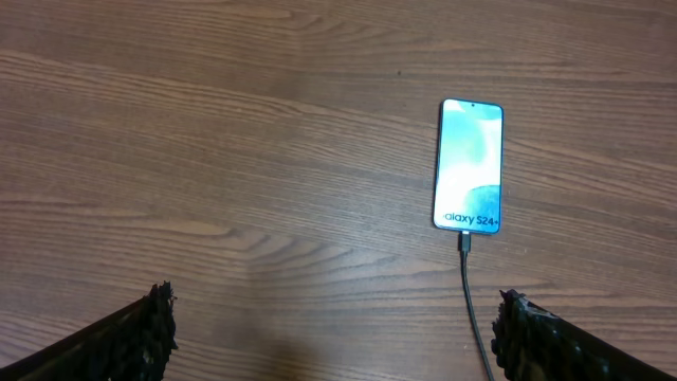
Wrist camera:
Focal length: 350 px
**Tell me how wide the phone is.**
approx. 74 mm

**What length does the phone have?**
approx. 156 mm

